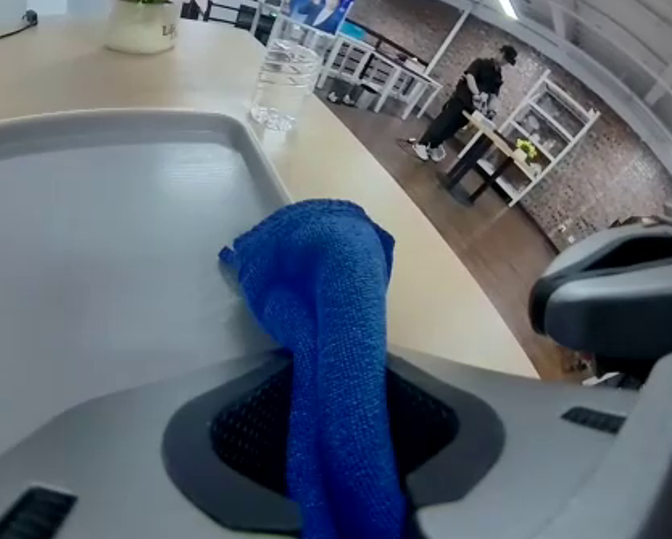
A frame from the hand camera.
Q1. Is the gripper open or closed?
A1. The gripper is closed around a blue cloth.

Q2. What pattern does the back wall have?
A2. The back wall has a brick pattern.

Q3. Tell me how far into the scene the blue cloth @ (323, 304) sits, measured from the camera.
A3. 8.9 centimetres

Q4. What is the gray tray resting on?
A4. The gray tray is on a light wood-colored table.

